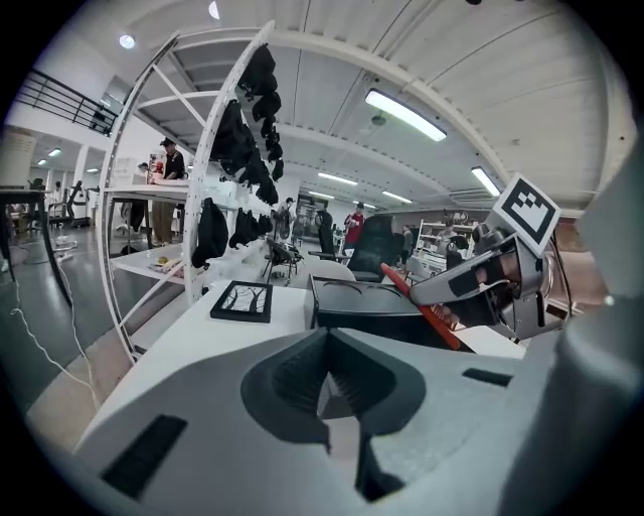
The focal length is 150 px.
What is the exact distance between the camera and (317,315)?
21.4 cm

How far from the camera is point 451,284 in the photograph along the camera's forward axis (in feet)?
0.41

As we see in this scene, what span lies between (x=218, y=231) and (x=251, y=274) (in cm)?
159.4

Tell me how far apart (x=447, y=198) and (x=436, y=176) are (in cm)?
99.6

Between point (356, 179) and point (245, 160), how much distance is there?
444.0 cm

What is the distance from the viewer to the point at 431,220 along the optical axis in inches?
166.32

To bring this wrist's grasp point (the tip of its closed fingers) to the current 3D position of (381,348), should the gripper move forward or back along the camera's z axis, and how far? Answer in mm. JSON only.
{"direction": "back", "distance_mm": 40}

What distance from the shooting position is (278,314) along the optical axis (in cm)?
29.3

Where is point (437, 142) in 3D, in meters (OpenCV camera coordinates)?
(1.977, -1.979, 1.932)

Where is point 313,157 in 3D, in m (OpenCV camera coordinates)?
(-0.296, -2.617, 3.667)

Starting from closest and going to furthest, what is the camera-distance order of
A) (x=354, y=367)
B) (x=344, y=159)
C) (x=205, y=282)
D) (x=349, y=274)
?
(x=354, y=367) → (x=205, y=282) → (x=349, y=274) → (x=344, y=159)

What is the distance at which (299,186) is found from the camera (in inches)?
173.79

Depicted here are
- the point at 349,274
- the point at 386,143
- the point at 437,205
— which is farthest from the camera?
the point at 437,205

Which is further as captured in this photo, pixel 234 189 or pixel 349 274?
pixel 234 189

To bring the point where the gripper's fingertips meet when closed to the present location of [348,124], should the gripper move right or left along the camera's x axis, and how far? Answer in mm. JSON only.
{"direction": "right", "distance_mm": 421}

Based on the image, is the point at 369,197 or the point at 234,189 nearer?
the point at 234,189

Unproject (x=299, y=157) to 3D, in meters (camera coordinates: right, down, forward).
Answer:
(-0.699, -2.714, 3.780)

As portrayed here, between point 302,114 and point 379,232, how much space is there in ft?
8.50

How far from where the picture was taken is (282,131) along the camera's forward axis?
8.020 feet

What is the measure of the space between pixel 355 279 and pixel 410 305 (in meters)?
0.51

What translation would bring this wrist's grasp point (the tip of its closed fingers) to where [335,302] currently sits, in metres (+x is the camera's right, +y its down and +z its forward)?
(0.011, 0.028, 0.143)

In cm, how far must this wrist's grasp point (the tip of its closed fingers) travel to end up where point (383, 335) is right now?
19.2

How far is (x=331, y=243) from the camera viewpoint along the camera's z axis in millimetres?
1464

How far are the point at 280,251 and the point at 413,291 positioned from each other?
1.98m

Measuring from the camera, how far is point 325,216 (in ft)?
4.90

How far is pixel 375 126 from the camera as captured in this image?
173.6 cm
